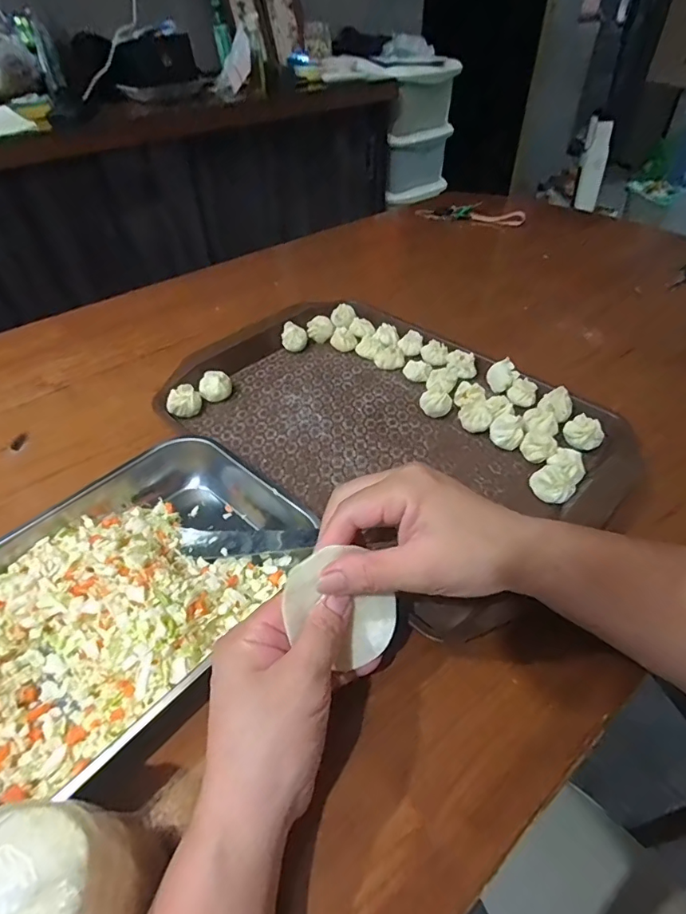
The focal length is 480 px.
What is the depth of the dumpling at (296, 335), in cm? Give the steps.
Edges: (291, 321), (291, 353)
Physical span ≈ 3.7 cm
Apparent span = 353 - 321 = 32 px
Distance from the camera = focal length × physical span / apparent span = 480 × 3.7 / 32 = 55.5 cm
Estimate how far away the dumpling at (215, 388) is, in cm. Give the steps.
Edges: (197, 387), (233, 387)
Physical span ≈ 3.7 cm
Apparent span = 233 - 197 = 36 px
Distance from the camera = focal length × physical span / apparent span = 480 × 3.7 / 36 = 49.3 cm
